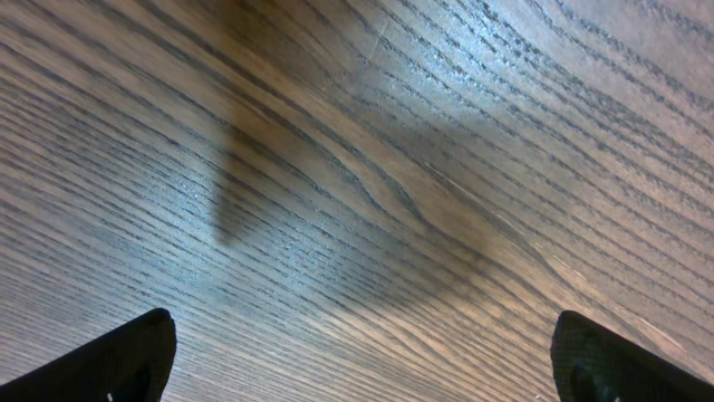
<question>Depth estimate for pixel (308,48), please. No need to be exact.</question>
<answer>9 cm</answer>
<question>How far is pixel (441,335) from where the picture was taken? No need to be exact.</question>
<answer>14 cm</answer>
<question>Can you measure pixel (308,48) to pixel (572,208)? No need to be exact.</question>
<answer>9 cm</answer>
